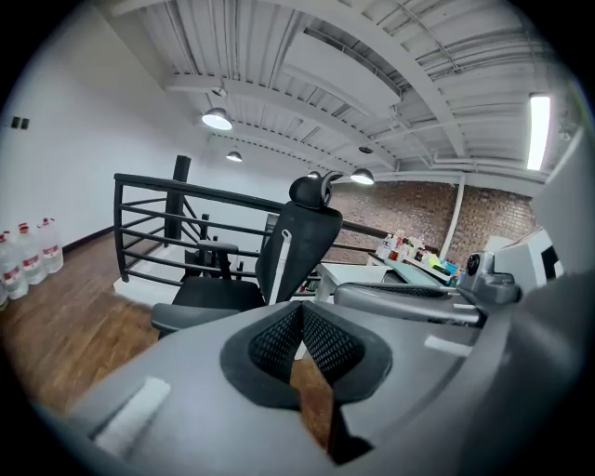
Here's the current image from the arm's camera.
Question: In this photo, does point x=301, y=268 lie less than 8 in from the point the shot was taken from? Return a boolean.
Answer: False

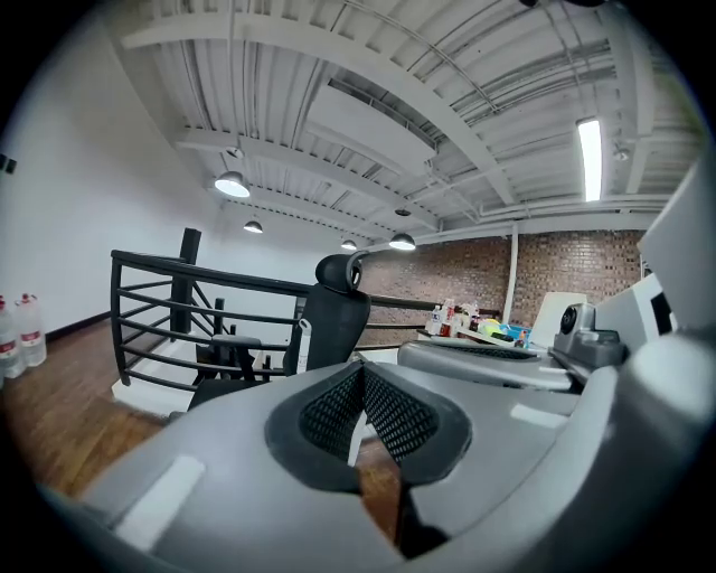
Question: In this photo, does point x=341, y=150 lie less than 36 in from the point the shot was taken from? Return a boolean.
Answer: False

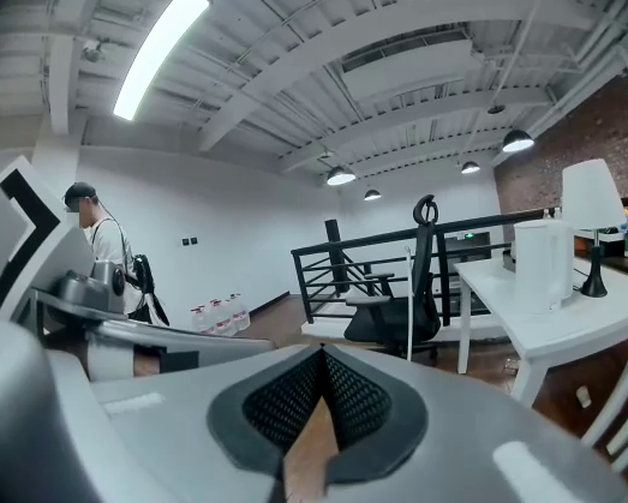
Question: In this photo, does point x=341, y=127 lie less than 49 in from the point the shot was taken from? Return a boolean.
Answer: False

